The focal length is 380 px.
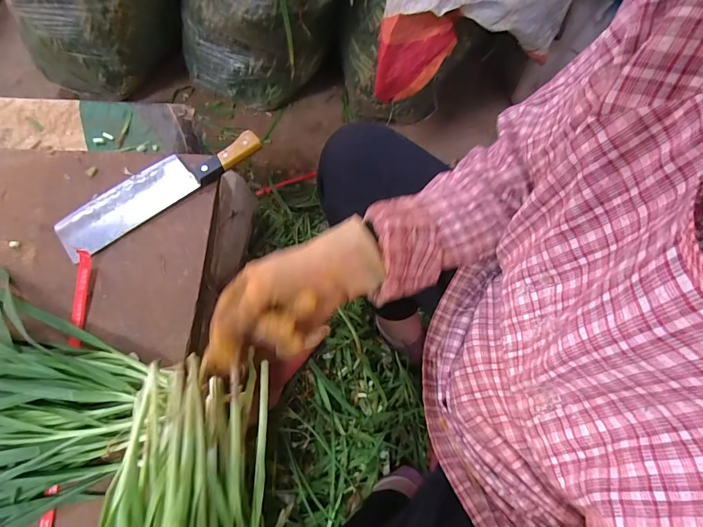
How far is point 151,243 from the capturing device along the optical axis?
1.514 ft

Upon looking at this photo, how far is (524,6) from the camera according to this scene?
2.010 feet

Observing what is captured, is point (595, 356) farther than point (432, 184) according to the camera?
No

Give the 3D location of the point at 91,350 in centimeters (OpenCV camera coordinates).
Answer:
(-27.8, 9.3, 40.1)

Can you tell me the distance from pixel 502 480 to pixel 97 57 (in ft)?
3.731

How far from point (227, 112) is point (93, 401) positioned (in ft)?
2.872

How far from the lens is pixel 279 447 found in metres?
0.602

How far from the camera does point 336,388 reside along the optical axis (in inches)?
25.48

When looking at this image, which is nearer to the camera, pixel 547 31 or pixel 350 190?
pixel 350 190

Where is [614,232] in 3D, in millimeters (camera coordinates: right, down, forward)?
(166, -20, 237)

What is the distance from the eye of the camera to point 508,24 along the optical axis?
24.50 inches

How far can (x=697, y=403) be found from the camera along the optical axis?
0.177 meters

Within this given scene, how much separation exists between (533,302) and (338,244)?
168 mm

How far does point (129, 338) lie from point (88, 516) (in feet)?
0.554

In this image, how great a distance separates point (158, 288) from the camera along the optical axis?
43.8 centimetres

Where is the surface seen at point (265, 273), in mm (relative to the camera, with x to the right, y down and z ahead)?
(-75, 8, 330)

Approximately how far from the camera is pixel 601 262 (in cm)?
24.2

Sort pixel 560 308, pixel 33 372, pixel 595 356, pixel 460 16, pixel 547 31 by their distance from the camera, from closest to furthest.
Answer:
pixel 595 356 → pixel 560 308 → pixel 33 372 → pixel 460 16 → pixel 547 31

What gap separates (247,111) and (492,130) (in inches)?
25.42

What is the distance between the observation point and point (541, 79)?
0.915m

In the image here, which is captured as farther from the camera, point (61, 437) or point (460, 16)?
point (460, 16)

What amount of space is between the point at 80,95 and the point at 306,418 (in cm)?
105.8

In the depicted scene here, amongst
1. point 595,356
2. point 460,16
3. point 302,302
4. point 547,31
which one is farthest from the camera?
point 547,31
